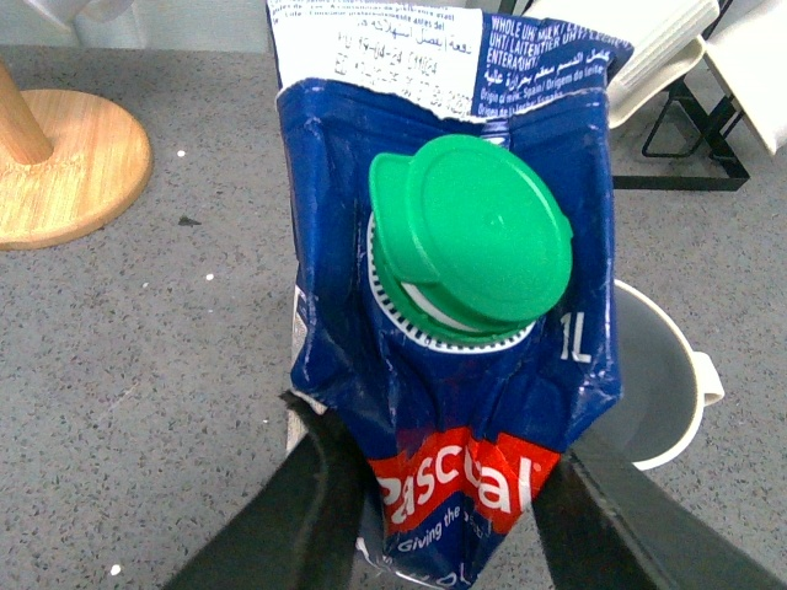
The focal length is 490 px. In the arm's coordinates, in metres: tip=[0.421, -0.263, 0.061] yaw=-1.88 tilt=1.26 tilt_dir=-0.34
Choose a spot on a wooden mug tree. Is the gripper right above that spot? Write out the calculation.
Wooden mug tree: at (75, 153)
Spot straight below the gripper: (441, 392)
Gap right in the image ≈ -0.199 m
Gap up in the image ≈ 0.220 m
Image right, in the arm's axes = (cos(yaw), sin(yaw)) = (cos(-1.88), sin(-1.88)) = (-0.304, -0.953)
Image up, in the arm's axes = (-sin(yaw), cos(yaw)) = (0.953, -0.304)
Move = gap right * image right + gap up * image up = -0.199 * (-0.304, -0.953) + 0.220 * (0.953, -0.304) = (0.270, 0.123) m
Goal = tip + move = (0.421, -0.263) + (0.270, 0.123) = (0.691, -0.140) m
Length of the move = sqrt(0.270^2 + 0.123^2) = 0.297 m
Lined up (within 0.02 m)? 0.297 >= 0.02, so no
